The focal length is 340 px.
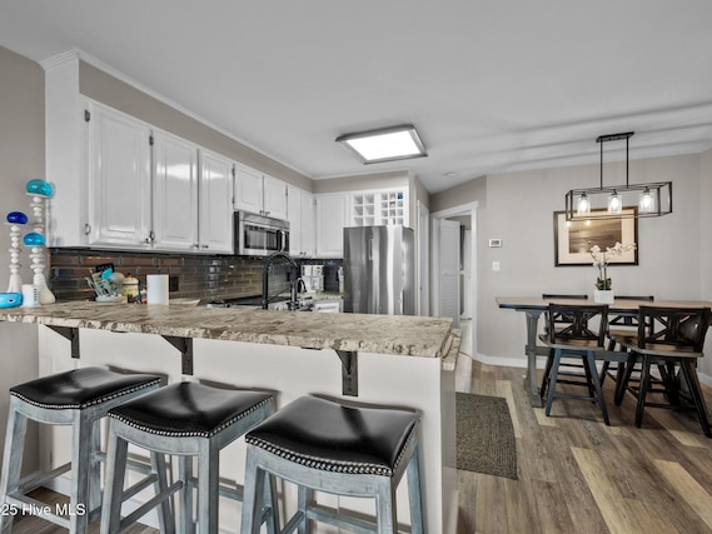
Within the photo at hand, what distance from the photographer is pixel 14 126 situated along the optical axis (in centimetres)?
190

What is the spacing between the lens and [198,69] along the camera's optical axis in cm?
206

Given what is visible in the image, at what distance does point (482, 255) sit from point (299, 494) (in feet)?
12.3

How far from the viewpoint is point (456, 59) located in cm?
189

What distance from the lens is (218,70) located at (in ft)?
6.79

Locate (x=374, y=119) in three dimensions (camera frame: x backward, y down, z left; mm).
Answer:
(-2699, -1186, -159)

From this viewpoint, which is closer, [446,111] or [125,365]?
[125,365]

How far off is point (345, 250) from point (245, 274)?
1.10 metres

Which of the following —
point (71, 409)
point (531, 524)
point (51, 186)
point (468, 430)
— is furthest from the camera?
point (468, 430)

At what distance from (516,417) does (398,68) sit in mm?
2734

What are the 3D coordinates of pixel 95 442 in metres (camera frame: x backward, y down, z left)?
(-1.58, 0.79, 1.17)

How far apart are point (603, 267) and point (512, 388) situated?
1522mm

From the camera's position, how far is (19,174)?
1.92m

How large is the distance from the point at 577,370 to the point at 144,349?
13.7 feet

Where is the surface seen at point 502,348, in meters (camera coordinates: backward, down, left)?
(-4.15, 1.02, -1.86)

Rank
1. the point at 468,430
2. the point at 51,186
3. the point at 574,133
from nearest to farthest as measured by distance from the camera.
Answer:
the point at 51,186, the point at 468,430, the point at 574,133

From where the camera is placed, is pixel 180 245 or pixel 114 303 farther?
pixel 180 245

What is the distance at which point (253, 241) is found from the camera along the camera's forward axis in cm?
319

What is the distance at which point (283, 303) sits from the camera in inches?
136

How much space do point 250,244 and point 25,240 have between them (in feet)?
5.01

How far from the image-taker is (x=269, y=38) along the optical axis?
1756 mm

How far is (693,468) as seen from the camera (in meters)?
1.94
